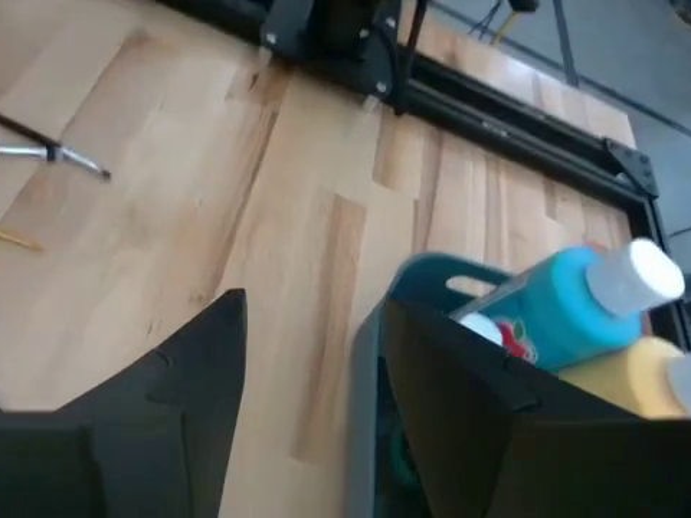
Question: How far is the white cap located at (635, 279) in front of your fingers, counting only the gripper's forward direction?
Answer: Close to 7.7 centimeters.

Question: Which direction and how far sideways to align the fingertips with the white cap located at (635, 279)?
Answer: Best guess: 13.4 centimeters to the right.

